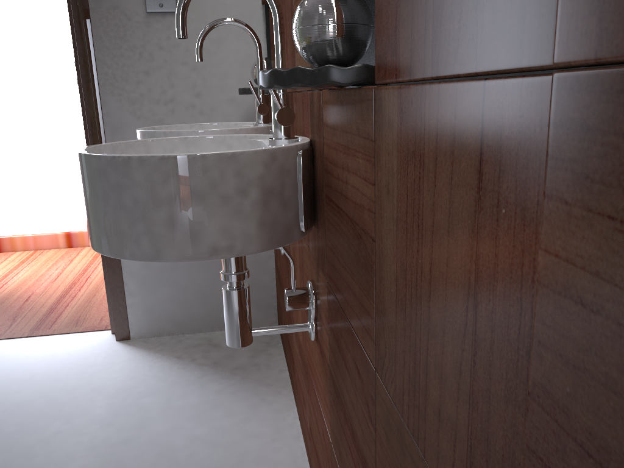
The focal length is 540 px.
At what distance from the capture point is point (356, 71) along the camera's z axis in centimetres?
59

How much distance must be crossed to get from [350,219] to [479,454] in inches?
15.4

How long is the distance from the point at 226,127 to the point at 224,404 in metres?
0.90

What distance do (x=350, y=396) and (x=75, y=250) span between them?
3.20m

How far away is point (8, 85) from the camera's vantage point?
3.34 meters

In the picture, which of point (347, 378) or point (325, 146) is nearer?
point (347, 378)

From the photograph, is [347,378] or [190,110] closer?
[347,378]

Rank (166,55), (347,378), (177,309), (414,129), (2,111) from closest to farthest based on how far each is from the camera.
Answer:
(414,129), (347,378), (166,55), (177,309), (2,111)

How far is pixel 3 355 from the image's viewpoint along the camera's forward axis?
211 centimetres

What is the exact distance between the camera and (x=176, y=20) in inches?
36.8

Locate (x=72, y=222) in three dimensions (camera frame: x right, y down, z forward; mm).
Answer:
(-1598, -75, 3602)

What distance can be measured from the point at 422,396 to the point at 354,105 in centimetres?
34

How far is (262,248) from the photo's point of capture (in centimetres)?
88

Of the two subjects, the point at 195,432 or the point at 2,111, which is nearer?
the point at 195,432

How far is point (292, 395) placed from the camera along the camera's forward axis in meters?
1.76

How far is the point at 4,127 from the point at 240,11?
2202mm

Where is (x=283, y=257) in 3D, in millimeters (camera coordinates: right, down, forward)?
(-92, 76, 1750)

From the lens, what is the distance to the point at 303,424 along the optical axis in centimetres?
149

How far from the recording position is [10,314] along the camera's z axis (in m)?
2.50

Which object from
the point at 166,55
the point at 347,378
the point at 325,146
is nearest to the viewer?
the point at 347,378

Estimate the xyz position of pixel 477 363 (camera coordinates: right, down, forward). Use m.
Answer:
(0.11, 0.08, 0.35)

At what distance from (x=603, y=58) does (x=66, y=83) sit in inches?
145

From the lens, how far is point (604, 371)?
219 millimetres
